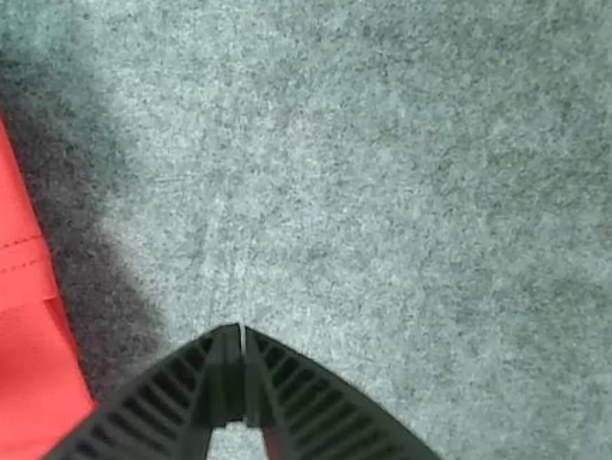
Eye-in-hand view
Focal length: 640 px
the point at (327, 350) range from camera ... 9.4 inches
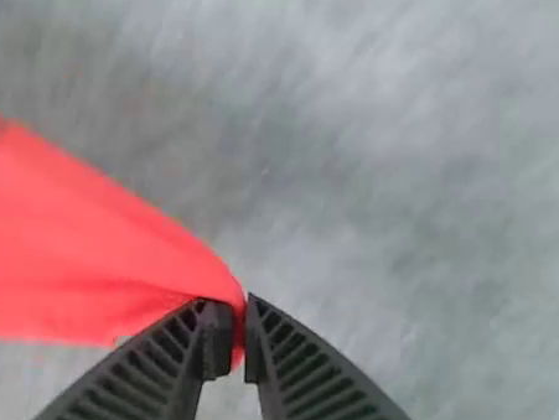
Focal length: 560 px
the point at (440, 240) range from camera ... 12.5 inches
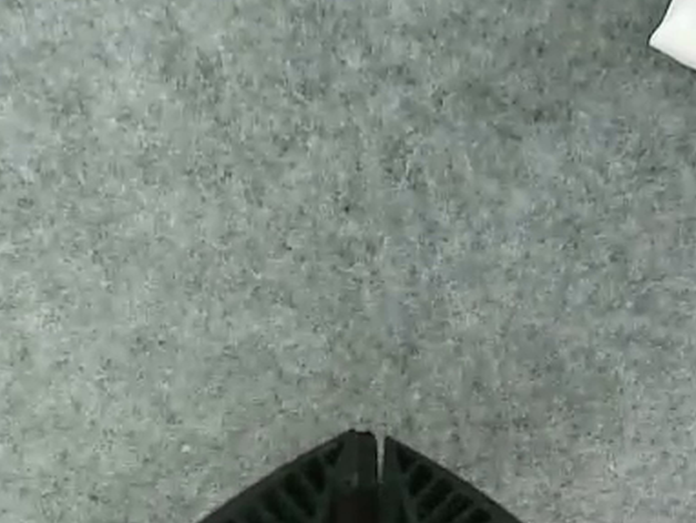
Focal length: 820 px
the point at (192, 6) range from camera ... 8.5 inches
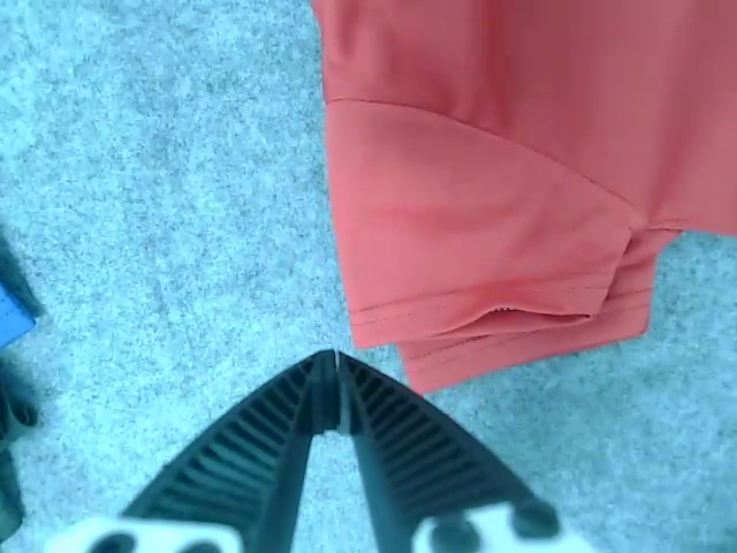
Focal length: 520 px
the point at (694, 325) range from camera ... 9.2 inches
